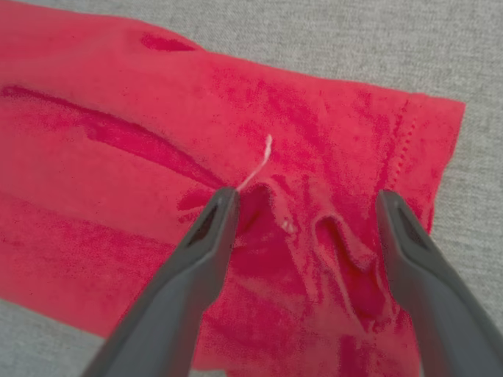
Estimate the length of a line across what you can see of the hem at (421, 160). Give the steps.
Actual size ≈ 1.8 cm
Edge pixels: (392, 153), (446, 167)
Size in pixels = sqrt((446 - 392)^2 + (167 - 153)^2) = 56 px
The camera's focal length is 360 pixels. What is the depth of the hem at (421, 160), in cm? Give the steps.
Depth = focal length * actual size / size in pixels = 360 * 1.8 / 56 = 11.6 cm
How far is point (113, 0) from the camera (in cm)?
18.0
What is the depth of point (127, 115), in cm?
14.2
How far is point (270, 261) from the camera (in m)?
0.120
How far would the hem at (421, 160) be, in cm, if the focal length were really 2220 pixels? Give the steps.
Depth = focal length * actual size / size in pixels = 2220 * 1.8 / 56 = 71.4 cm
